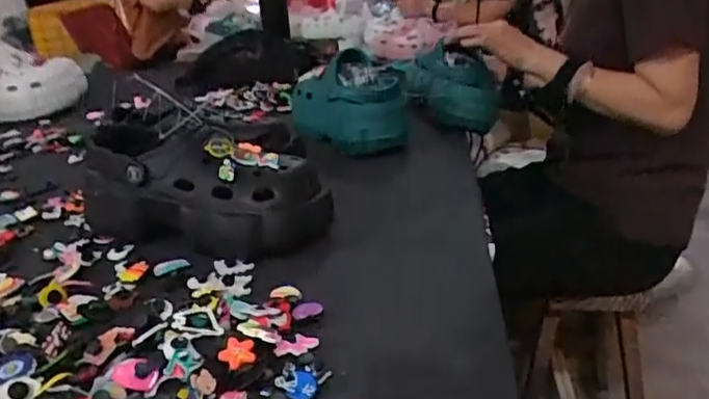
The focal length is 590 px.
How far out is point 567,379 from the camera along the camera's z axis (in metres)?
1.31

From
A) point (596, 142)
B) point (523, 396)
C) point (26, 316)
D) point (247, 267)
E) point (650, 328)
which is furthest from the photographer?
point (650, 328)

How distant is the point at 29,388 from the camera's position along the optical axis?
0.38m

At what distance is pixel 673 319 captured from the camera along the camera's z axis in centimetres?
175.1

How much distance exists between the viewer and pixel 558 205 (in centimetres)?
95.9

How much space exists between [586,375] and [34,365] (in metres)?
1.21

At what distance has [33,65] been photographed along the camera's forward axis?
1.21 metres

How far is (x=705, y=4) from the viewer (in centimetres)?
78.9

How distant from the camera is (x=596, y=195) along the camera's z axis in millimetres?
945

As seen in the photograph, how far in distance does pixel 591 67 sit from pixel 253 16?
2173 mm

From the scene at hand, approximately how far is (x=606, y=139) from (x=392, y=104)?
1.101 feet

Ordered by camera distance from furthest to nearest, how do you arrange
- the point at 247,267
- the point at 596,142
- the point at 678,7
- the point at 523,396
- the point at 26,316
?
the point at 523,396 → the point at 596,142 → the point at 678,7 → the point at 247,267 → the point at 26,316

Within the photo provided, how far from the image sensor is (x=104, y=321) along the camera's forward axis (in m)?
0.47

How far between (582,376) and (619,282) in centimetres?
38.4

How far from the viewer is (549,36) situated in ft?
6.33

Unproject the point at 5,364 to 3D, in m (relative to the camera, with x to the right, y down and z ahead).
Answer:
(-0.232, 0.110, 0.396)

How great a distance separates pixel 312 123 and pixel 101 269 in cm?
47.2

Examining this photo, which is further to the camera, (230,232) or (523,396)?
(523,396)

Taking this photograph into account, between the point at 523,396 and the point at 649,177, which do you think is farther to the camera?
the point at 523,396

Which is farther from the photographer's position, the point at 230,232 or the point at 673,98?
the point at 673,98

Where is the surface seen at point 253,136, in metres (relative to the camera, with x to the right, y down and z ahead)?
(-0.125, -0.078, 0.733)

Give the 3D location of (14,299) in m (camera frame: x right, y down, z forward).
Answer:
(-0.288, 0.085, 0.502)

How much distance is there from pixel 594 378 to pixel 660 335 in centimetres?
52.8
